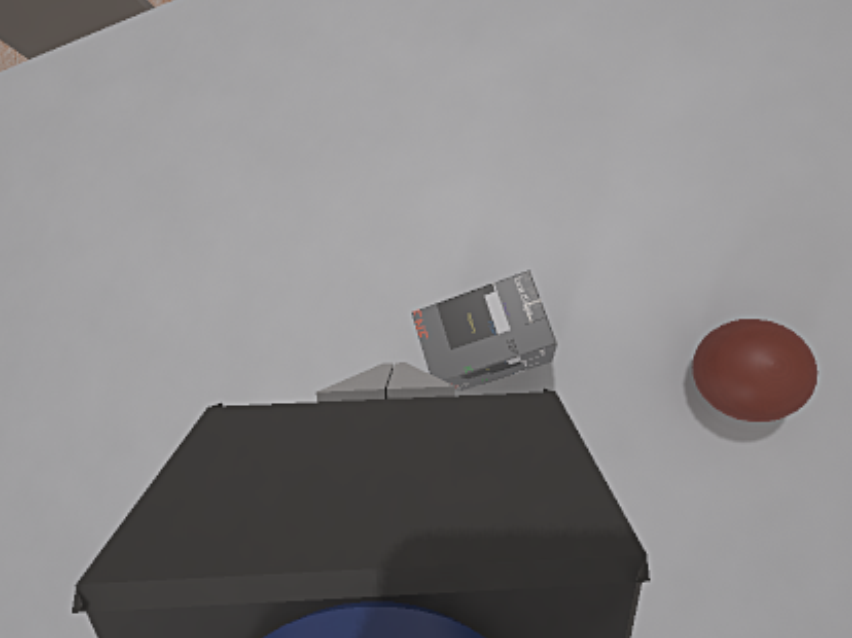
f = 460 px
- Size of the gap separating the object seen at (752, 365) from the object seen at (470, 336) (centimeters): 7.8 cm
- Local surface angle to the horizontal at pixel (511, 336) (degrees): 0°
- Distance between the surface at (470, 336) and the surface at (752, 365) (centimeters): 14.4 cm
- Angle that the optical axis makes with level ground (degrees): 73°
